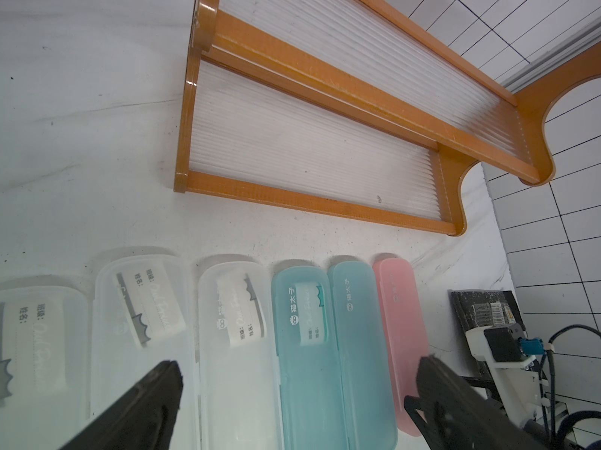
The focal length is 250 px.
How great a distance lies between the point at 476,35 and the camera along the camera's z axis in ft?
1.893

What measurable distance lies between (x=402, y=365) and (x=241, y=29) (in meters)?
0.403

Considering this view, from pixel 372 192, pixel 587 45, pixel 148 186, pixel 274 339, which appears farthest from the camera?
pixel 587 45

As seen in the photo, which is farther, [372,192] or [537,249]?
[537,249]

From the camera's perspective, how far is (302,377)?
0.914 ft

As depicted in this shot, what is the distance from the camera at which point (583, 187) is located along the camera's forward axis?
54.5cm

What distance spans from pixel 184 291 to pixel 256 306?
7.8 cm

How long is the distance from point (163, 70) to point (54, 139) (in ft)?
0.444

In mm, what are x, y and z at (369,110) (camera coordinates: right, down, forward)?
(60, -95, 227)

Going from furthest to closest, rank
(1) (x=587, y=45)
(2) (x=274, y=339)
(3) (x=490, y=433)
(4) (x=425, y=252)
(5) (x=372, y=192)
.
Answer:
(1) (x=587, y=45)
(4) (x=425, y=252)
(5) (x=372, y=192)
(2) (x=274, y=339)
(3) (x=490, y=433)

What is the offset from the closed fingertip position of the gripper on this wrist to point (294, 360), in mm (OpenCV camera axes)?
(-2, 90, 185)

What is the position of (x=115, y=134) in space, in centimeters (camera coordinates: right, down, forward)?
(-18.8, -8.6, 24.7)

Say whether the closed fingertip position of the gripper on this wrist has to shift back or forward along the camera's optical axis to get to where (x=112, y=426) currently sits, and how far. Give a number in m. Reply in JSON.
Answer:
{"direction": "back", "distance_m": 0.038}

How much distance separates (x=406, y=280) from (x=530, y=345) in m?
0.151

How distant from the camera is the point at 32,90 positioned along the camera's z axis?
0.720 ft

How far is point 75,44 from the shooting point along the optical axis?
24.8cm

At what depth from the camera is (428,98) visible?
287 mm

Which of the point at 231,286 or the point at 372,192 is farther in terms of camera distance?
the point at 372,192

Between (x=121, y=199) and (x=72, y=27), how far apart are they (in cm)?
18.0

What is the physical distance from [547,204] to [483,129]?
0.411 metres

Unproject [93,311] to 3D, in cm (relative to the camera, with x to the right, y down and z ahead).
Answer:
(-17.6, 6.9, 20.5)

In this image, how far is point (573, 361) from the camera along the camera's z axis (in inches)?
21.13

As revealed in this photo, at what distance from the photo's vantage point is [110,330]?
20.9 centimetres

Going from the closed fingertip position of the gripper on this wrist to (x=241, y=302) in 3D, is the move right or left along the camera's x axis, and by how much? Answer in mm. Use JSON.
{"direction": "left", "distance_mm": 60}

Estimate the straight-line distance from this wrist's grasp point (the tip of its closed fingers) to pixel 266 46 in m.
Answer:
0.182

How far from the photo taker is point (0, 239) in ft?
0.613

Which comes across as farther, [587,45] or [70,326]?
[587,45]
